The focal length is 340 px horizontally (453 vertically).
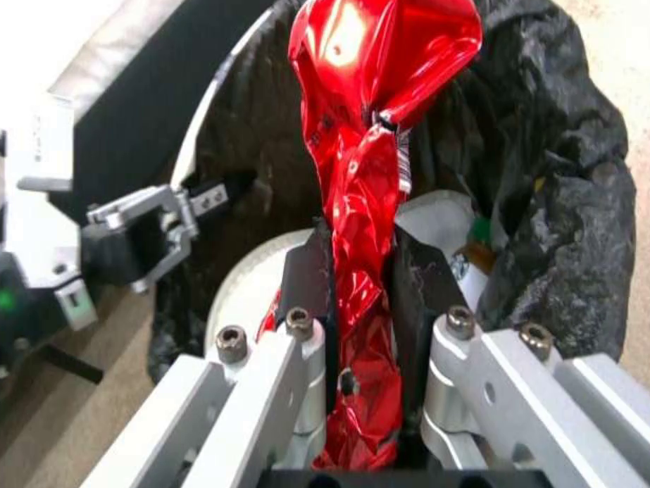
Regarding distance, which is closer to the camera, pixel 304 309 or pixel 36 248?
pixel 304 309

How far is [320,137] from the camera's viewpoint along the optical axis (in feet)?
0.37

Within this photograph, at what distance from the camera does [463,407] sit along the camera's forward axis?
0.08m

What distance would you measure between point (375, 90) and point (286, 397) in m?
0.07

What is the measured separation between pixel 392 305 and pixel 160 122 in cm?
72.5

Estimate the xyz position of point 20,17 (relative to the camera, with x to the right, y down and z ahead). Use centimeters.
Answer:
(-45.7, -25.4, 52.3)

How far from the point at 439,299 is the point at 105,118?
71.2 centimetres

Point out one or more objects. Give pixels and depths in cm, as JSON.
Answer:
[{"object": "crumpled red snack packet", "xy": [374, 99], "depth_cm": 9.8}]

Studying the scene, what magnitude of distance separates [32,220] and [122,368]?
2.218ft

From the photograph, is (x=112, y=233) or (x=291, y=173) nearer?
(x=112, y=233)

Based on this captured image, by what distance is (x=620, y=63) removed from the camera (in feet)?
2.02

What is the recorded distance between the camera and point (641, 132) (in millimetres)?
547

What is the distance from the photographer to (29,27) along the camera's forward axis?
529 millimetres

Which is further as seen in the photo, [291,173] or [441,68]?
[291,173]

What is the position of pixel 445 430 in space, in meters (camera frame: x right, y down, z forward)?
(0.030, 0.035, 0.086)

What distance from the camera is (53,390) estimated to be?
80.1cm

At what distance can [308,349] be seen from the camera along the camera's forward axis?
80 millimetres

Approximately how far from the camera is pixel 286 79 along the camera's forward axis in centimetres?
23.8
